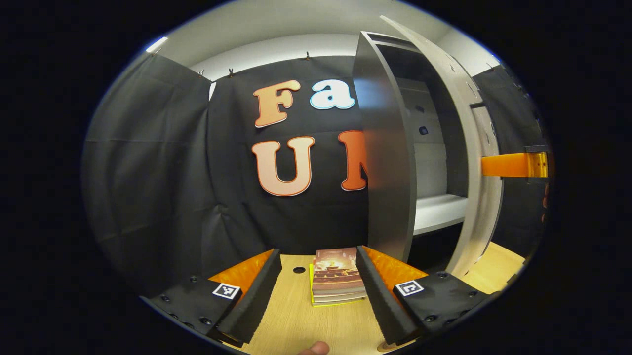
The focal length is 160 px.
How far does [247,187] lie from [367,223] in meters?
0.687

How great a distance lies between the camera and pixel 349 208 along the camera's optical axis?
30.46 inches

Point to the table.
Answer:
(296,320)

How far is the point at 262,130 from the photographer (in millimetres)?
804

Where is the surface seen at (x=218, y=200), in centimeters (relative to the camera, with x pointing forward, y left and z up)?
(76.0, 53.7, -13.2)

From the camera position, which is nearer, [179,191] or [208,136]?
[179,191]

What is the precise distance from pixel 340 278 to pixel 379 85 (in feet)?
2.133

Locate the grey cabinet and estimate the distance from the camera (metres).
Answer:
(387, 162), 0.383 metres

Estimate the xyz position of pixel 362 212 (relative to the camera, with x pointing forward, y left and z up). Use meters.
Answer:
(0.768, -0.247, -0.190)

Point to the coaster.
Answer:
[389,347]

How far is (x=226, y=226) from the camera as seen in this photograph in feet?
2.502

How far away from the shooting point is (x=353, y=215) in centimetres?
77.3

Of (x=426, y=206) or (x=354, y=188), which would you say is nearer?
(x=426, y=206)

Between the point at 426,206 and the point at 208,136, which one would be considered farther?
the point at 208,136

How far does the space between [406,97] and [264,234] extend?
3.605ft

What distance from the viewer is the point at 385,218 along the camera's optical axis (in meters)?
0.415

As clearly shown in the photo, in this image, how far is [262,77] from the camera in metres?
0.809

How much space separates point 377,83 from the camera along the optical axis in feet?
1.054

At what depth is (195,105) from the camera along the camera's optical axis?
0.643 meters

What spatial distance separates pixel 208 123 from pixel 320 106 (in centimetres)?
68.4

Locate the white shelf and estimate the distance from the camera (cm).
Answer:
(439, 209), 35.0 cm
